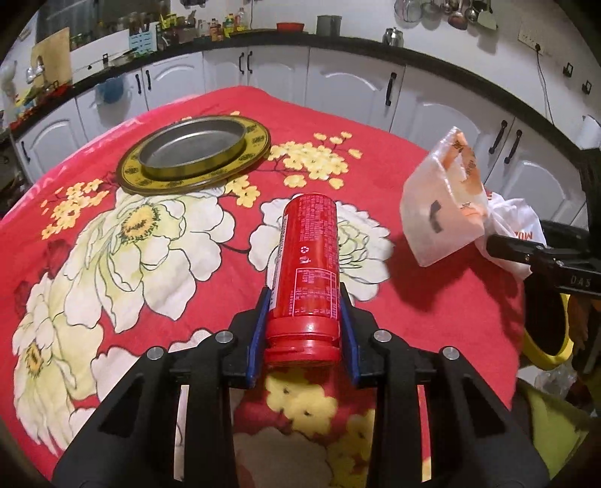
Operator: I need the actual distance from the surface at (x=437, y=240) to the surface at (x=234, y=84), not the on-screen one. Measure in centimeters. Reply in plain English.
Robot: Roughly 135.9 cm in a straight line.
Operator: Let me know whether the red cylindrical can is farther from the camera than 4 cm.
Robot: yes
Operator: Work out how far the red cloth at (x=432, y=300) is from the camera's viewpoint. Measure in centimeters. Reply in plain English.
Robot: That's 14.6 cm.
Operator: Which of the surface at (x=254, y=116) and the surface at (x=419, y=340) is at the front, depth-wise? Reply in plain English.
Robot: the surface at (x=419, y=340)
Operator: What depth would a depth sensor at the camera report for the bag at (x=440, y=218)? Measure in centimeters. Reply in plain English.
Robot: Somewhere near 10.2 cm.
